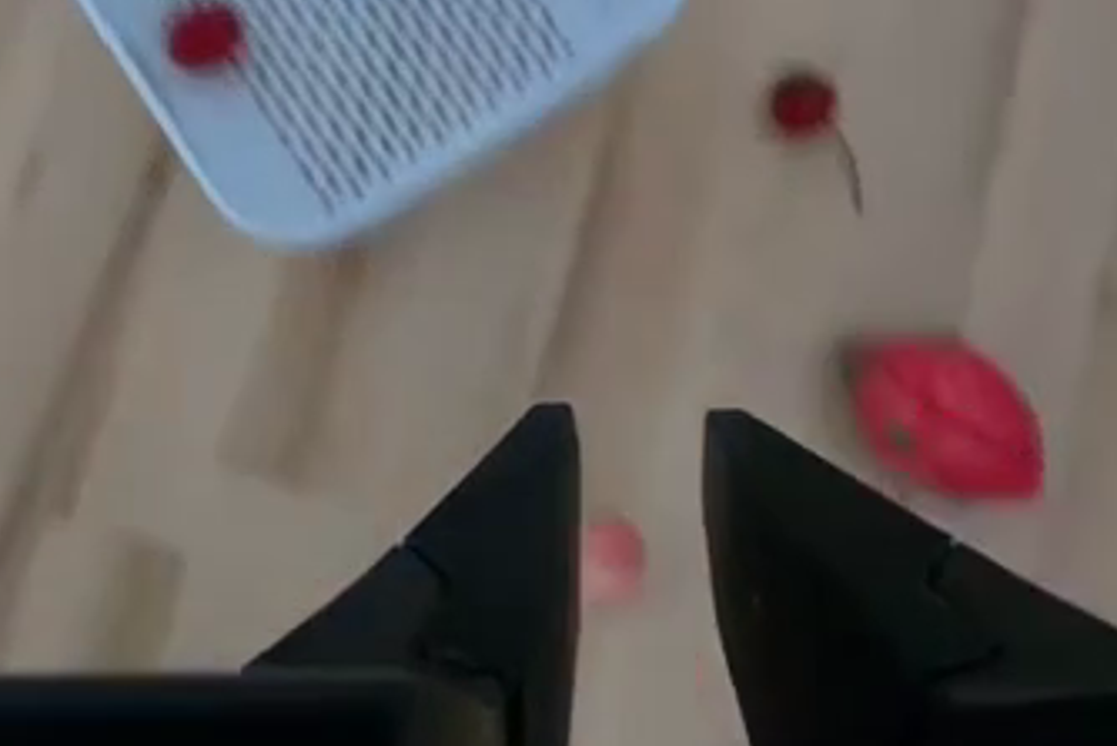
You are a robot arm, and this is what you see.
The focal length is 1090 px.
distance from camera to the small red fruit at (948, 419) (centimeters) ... 32.9
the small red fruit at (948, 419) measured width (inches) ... 2.1
